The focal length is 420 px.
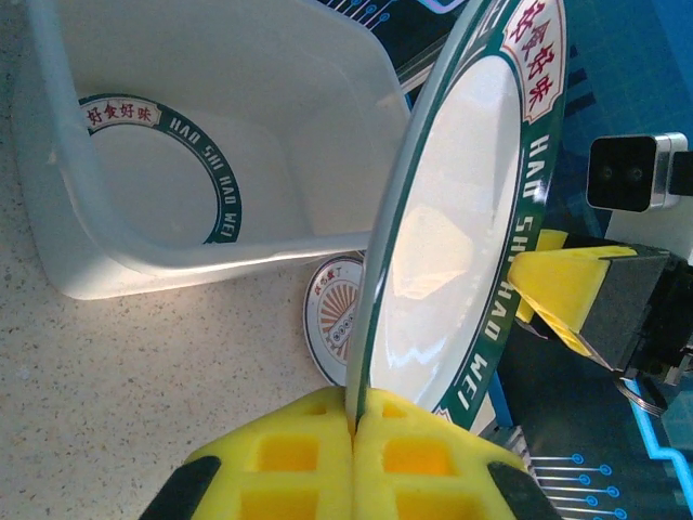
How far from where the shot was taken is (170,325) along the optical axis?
1.247 ft

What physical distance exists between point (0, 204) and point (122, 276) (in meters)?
0.140

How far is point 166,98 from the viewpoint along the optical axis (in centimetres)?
42.3

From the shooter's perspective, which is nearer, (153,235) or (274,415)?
(274,415)

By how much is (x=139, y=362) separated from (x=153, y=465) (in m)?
0.083

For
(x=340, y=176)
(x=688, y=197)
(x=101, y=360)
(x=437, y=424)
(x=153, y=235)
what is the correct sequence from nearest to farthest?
(x=437, y=424) < (x=688, y=197) < (x=101, y=360) < (x=153, y=235) < (x=340, y=176)

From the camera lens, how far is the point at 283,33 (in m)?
0.384

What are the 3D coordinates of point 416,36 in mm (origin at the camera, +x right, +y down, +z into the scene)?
(128, -408, 766)

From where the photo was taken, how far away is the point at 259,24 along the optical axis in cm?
36.5

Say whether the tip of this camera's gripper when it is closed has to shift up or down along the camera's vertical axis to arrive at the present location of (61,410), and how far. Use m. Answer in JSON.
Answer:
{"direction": "down", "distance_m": 0.076}

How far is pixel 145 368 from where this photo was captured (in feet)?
1.164

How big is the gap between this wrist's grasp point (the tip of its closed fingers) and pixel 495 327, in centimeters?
12.3

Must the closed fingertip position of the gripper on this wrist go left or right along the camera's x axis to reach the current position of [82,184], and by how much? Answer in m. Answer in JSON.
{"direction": "left", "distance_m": 0.121}

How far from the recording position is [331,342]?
509 mm

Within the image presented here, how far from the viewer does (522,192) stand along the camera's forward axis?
0.603 ft

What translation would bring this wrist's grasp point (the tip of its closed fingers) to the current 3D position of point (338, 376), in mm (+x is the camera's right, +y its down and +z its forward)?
(-11, 103, 400)

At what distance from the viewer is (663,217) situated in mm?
225

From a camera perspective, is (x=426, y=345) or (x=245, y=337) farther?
(x=245, y=337)

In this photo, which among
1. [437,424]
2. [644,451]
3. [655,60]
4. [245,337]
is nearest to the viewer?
[437,424]

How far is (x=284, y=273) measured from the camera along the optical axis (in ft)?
1.621

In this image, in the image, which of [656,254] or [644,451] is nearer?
[656,254]

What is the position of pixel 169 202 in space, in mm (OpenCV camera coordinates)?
(-170, -55, 402)

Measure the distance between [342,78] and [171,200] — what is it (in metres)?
0.222

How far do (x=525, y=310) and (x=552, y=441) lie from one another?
2.261 ft

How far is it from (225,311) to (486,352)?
11.68 inches

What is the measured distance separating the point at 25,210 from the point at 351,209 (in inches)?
12.08

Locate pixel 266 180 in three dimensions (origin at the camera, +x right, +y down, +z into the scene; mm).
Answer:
(-97, -96, 515)
